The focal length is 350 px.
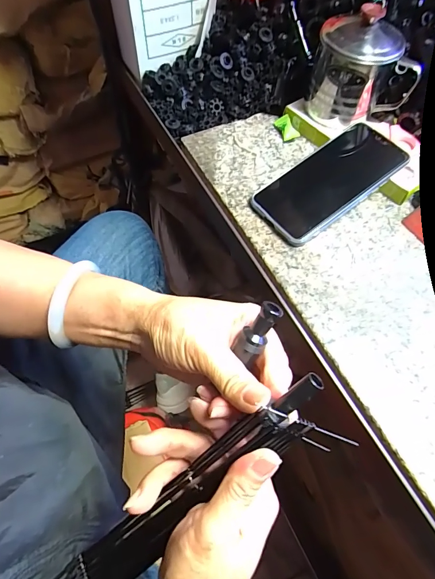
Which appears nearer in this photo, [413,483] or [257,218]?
[413,483]

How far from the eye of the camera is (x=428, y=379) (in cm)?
27.6

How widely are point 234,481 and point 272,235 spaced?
0.735 ft

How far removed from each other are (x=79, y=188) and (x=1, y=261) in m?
1.041

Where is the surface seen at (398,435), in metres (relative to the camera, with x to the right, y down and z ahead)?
(0.133, 0.108, 0.255)

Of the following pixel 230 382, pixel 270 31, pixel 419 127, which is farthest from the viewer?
pixel 270 31

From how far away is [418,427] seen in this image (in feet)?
0.846

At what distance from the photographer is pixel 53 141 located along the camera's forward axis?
3.457 ft

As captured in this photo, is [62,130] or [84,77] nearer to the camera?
[84,77]

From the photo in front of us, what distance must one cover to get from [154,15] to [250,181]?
24.8 centimetres

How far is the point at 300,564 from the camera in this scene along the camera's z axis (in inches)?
32.84

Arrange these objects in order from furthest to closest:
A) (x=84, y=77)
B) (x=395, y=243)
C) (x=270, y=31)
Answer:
(x=84, y=77), (x=270, y=31), (x=395, y=243)

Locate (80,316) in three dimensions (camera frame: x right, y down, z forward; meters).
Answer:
(-0.099, 0.019, 0.249)

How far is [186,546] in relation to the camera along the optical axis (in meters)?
0.187

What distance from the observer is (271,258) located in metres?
0.329

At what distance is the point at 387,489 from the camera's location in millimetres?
801

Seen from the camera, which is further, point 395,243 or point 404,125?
point 404,125

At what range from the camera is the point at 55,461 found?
0.712 feet

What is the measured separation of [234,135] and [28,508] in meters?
0.400

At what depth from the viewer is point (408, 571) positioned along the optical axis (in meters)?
0.725

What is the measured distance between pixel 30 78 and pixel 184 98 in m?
0.655

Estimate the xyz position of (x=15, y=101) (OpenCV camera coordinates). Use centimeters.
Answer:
(-50.0, -46.5, 85.7)

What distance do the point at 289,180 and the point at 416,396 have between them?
0.228m
